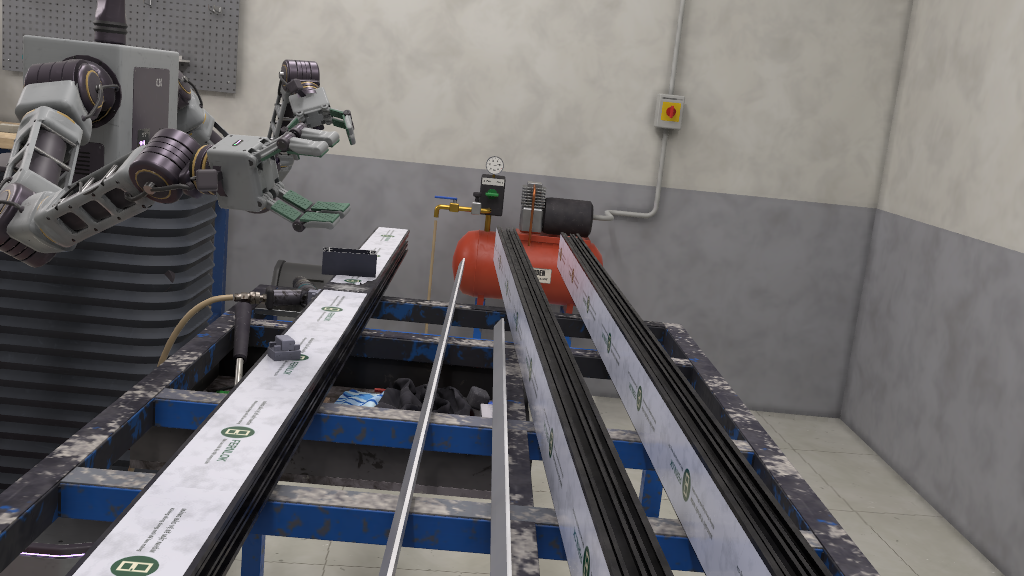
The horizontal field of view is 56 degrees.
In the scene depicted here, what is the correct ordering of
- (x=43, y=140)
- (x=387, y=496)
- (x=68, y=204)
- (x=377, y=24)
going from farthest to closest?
(x=377, y=24) > (x=43, y=140) > (x=68, y=204) > (x=387, y=496)

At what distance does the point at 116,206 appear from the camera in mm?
1300

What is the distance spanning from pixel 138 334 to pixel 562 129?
7.398ft

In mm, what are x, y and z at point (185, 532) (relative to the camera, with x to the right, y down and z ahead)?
(-263, 197, 777)

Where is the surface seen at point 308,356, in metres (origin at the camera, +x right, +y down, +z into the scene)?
(-0.273, 0.092, 1.294)

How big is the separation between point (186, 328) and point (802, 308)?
274.4cm

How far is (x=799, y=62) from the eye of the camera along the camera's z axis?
12.498ft

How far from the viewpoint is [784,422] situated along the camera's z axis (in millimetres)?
3972

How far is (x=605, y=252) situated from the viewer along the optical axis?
3945 mm

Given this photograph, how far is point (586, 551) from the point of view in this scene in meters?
0.81

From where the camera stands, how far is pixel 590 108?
12.574 ft

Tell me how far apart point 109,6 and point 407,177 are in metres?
1.99

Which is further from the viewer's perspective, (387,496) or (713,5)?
(713,5)

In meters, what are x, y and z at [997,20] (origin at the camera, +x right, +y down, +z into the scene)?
(1.564, -0.862, 3.111)

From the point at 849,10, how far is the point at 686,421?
317.4cm

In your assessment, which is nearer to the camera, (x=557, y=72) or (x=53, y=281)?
(x=53, y=281)

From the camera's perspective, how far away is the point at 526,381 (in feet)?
4.66

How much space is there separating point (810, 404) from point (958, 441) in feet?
3.29

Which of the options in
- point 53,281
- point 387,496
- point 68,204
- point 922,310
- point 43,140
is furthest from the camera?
point 922,310

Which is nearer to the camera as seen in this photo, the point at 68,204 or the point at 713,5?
the point at 68,204

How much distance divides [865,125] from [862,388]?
1056 mm

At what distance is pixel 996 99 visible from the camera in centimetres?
307.1

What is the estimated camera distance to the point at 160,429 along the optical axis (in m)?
1.28
